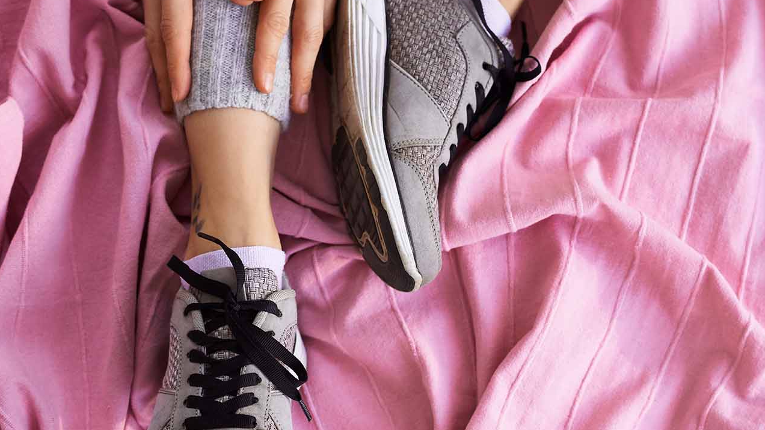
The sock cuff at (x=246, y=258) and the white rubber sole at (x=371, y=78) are 15.3 cm apart.
